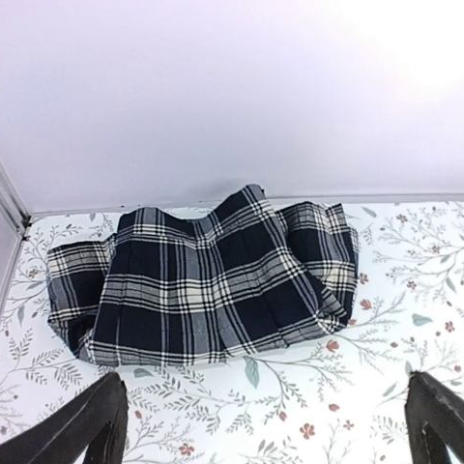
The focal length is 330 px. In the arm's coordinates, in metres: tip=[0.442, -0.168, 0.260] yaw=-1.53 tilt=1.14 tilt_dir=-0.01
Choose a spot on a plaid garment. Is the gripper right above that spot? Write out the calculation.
Plaid garment: pixel (249, 277)
Where the gripper would land: (243, 439)
Gap right in the picture ≈ 0.002 m
Gap up in the picture ≈ 0.162 m
Picture right, in the arm's axes = (cos(yaw), sin(yaw)) = (cos(-1.53), sin(-1.53)) = (0.041, -0.999)
Picture up, in the arm's axes = (-sin(yaw), cos(yaw)) = (0.999, 0.041)
Move = gap right × picture right + gap up × picture up = 0.002 × (0.041, -0.999) + 0.162 × (0.999, 0.041) = (0.162, 0.005) m
Target = tip + move = (0.442, -0.168) + (0.162, 0.005) = (0.604, -0.163) m
Length of the move = √(0.162² + 0.005²) = 0.162 m
Lined up (within 0.02 m)? 0.162 ≥ 0.02, so no
